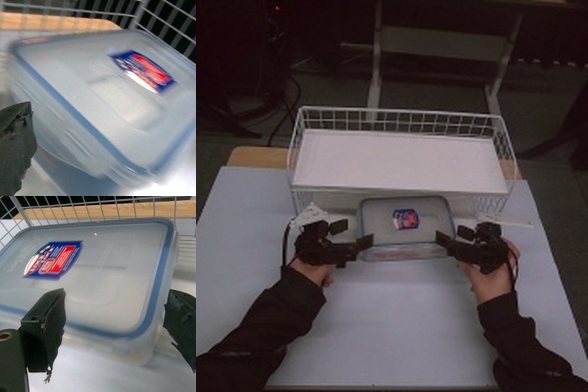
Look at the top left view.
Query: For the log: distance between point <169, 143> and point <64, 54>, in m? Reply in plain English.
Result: Straight-line distance, point <169, 143> to point <64, 54>: 0.091 meters.
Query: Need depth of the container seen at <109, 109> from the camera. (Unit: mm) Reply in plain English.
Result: The z-distance from the camera to the container seen at <109, 109> is 136 millimeters.
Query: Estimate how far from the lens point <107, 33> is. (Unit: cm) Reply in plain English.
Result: The distance from the camera to point <107, 33> is 22.3 centimeters.
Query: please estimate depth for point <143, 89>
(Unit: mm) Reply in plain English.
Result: From the lens, point <143, 89> is about 168 millimeters away.
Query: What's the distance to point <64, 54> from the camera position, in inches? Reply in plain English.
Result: Looking through the camera, point <64, 54> is about 6.4 inches away.
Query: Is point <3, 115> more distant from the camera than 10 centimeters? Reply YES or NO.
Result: NO
